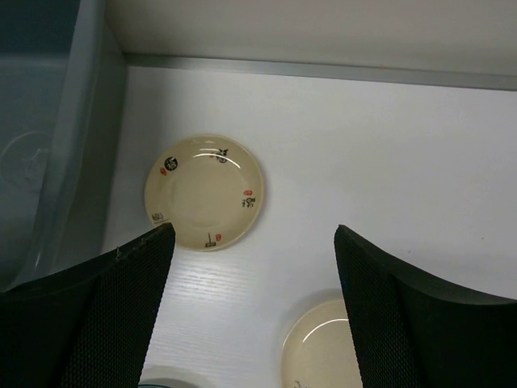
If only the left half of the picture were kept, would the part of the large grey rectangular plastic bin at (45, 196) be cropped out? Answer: no
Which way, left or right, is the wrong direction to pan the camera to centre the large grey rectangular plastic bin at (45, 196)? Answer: right
